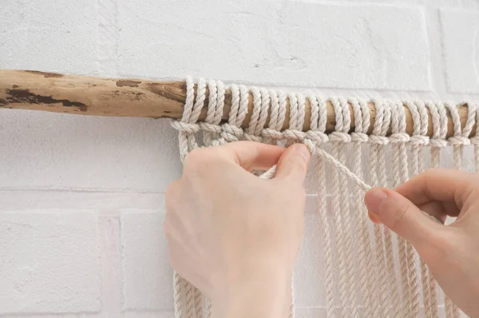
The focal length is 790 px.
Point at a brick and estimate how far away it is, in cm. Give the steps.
Location: (145, 263)
Edges: (140, 212), (150, 309)
Apparent size = sqrt((150 - 140)**2 + (309 - 212)**2) = 98 px
Real size ~ 7.2 cm
Distance from the camera = focal length * real size / apparent size = 790 * 7.2 / 98 = 58.0 cm
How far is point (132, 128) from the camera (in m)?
0.599
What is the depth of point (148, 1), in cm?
62.3
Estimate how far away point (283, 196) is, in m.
0.501
